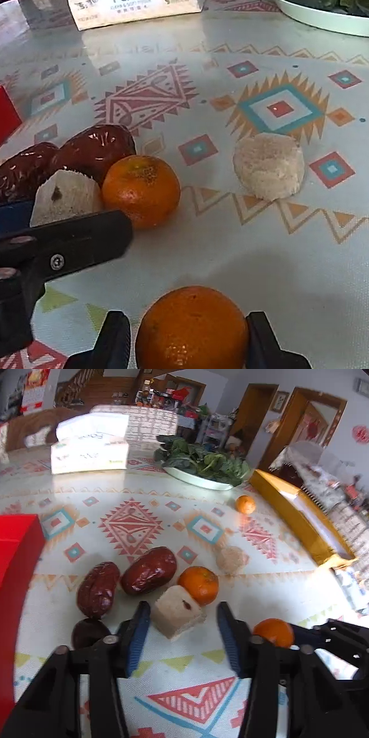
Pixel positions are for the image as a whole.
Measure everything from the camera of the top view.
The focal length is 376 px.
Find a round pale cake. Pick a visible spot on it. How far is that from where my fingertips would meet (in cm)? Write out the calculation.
Where the fingertips would meet: pixel (185, 328), depth: about 12.9 cm
Round pale cake: pixel (269, 167), depth: about 15.4 cm
Ahead = object depth - fingertip depth = 15.4 - 12.9 = 2.5 cm
Right of the fingertips: about 3.5 cm
Down from the fingertips: about -6.1 cm
Distance = sqrt(ahead^2 + right^2 + down^2) = sqrt(2.5^2 + 3.5^2 + (-6.1)^2) = 7.5 cm
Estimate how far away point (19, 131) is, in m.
0.258
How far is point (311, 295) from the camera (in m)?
0.134
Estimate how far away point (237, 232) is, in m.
0.160
